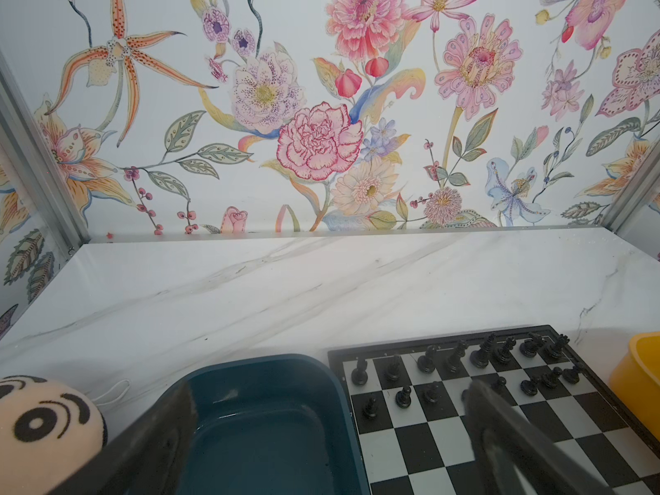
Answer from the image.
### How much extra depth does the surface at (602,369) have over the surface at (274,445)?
Approximately 9.7 centimetres.

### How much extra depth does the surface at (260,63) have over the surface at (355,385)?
Approximately 11.7 centimetres.

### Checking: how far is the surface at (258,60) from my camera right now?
Approximately 42.0 centimetres.

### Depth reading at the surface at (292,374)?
Approximately 28.2 centimetres.

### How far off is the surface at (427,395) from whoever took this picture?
Approximately 29.8 centimetres.

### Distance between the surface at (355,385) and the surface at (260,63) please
Approximately 44.4 centimetres.

